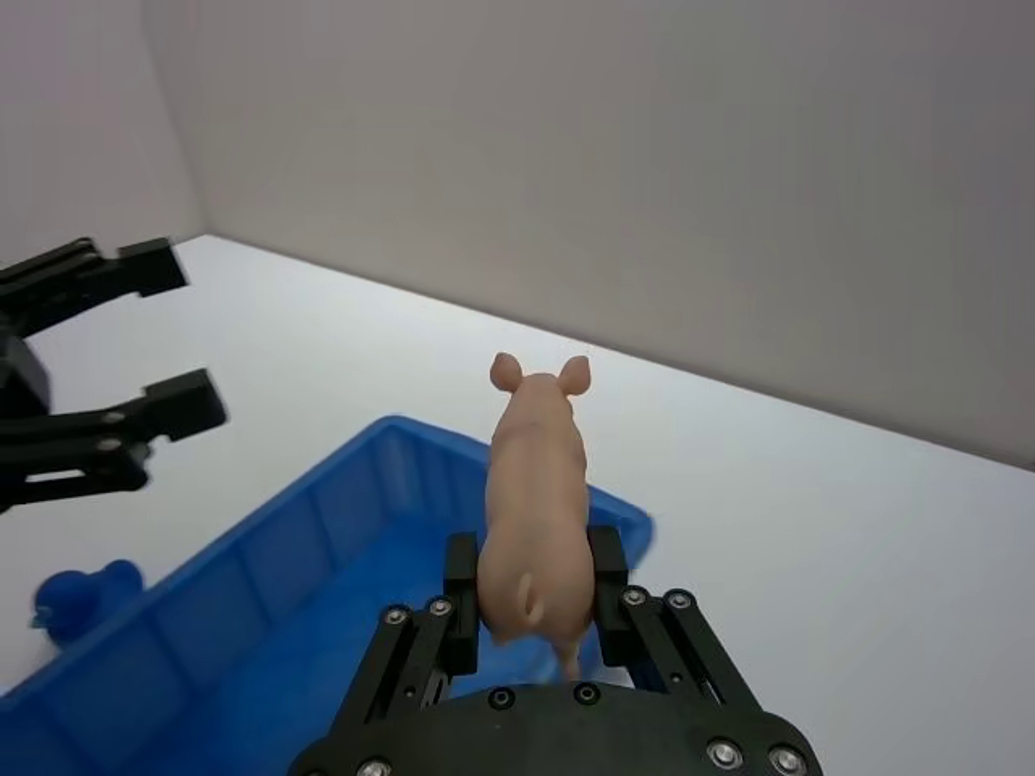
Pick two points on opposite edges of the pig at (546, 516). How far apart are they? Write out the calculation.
Real size: about 2.6 cm
Endpoints: (488, 514), (588, 518)
Size in the image = sqrt((588 - 488)^2 + (518 - 514)^2) = 100 px
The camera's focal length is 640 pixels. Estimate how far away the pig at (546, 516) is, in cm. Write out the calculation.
Depth = focal length * real size / size in the image = 640 * 2.6 / 100 = 16.6 cm
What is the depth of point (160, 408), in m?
0.18
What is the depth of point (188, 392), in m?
0.18
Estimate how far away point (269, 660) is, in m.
0.33
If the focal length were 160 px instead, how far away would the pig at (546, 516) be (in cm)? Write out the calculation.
Depth = focal length * real size / size in the image = 160 * 2.6 / 100 = 4.2 cm
